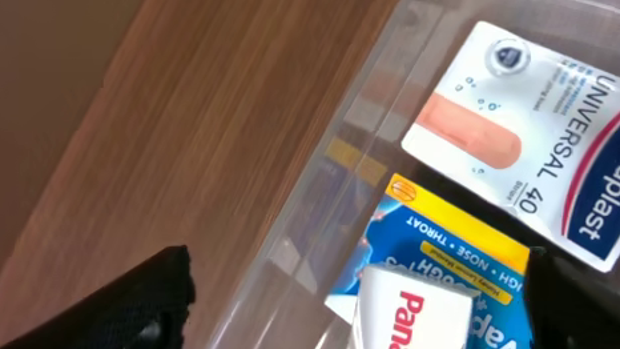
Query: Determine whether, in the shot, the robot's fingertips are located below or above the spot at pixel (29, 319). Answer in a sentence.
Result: In the shot, the robot's fingertips are above the spot at pixel (29, 319).
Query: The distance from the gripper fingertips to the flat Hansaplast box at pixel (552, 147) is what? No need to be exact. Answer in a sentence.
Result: The flat Hansaplast box at pixel (552, 147) lies roughly 13 cm from the fingertips.
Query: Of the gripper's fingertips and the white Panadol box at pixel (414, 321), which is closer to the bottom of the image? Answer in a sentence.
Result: The white Panadol box at pixel (414, 321) is nearer the bottom of the image than the gripper's fingertips.
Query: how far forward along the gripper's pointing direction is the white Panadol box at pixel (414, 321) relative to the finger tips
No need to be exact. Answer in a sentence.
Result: The along-axis distance from the fingertips to the white Panadol box at pixel (414, 321) works out to 6 cm.
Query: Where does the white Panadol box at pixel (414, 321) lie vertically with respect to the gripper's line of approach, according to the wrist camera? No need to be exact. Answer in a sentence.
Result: The gripper's vertical error to the white Panadol box at pixel (414, 321), expressed in its own frame, is 9 cm down.
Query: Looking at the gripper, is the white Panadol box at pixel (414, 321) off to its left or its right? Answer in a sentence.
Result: Compared with the jaws, the white Panadol box at pixel (414, 321) is off to the right.
